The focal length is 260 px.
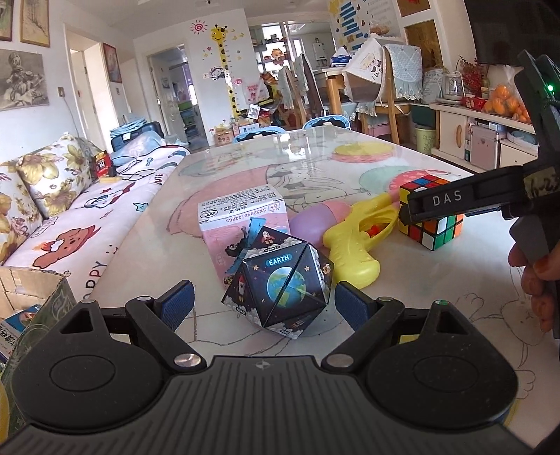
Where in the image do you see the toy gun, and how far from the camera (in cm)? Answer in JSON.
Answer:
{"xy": [349, 242], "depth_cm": 20.1}

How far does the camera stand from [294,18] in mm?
3518

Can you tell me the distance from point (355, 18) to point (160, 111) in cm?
306.0

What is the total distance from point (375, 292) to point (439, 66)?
1.948 m

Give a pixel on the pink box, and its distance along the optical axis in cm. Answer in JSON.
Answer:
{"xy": [240, 217], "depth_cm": 18.2}

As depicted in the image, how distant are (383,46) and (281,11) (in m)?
3.235

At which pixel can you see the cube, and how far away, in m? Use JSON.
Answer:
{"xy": [432, 232], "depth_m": 0.192}

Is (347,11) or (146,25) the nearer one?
(347,11)

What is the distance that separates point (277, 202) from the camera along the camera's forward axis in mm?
182

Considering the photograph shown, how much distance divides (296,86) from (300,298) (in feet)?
8.143

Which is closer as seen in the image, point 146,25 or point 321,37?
point 146,25

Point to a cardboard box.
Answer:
(31,289)

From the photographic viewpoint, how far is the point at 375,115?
170.2cm

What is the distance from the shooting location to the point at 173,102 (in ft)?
13.483

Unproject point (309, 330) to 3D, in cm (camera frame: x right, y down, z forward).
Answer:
(2.9, 7.2, 15.8)

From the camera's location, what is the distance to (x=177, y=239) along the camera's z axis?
32.2 centimetres

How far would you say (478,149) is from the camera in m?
0.991

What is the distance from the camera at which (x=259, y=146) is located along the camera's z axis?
0.741 metres

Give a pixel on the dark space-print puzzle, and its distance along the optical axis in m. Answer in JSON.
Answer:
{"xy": [280, 282], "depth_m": 0.127}

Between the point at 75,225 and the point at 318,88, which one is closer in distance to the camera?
the point at 75,225

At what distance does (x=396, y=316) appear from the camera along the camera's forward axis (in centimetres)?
8.0

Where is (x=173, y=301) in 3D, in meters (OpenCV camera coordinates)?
(-0.041, 0.035, 0.106)
